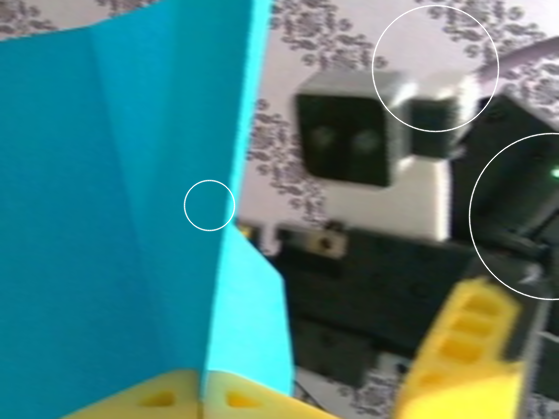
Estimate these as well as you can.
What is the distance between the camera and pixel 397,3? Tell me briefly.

Around 0.671 metres.

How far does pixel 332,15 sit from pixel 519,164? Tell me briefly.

Around 0.450 metres, point to point.

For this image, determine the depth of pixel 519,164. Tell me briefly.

Pixel 519,164 sits about 0.282 metres away.

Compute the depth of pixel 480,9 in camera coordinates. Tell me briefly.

Estimated at 0.665 metres.

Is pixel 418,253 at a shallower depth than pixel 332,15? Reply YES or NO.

YES

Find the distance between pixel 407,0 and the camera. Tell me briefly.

I'd estimate 0.670 metres.

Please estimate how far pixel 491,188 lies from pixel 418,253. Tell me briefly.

It comes to 0.075 metres.

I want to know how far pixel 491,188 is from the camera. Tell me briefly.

0.288 metres or so.

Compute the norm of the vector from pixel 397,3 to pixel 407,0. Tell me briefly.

Around 0.011 metres.

